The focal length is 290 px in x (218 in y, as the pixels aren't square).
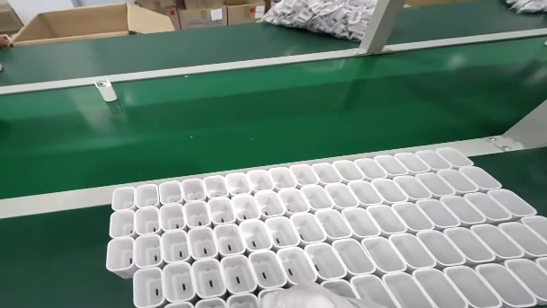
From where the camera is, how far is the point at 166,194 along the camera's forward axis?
361 millimetres

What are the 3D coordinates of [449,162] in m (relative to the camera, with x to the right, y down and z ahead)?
(0.210, 0.015, 0.414)

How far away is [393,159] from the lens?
0.412 meters

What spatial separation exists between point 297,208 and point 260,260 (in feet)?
0.320

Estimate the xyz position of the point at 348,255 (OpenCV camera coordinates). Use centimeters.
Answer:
(7.7, 14.4, 32.8)

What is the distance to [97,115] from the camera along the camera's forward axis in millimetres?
531

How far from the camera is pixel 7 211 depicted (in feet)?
0.998

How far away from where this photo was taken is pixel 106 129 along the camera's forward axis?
0.492 meters

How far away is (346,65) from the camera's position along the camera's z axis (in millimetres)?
750

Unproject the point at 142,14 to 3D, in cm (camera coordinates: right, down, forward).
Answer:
(-54.1, -76.8, 112.4)

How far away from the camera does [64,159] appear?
1.379 ft

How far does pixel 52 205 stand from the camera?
0.314 metres

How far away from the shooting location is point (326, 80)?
2.257 feet
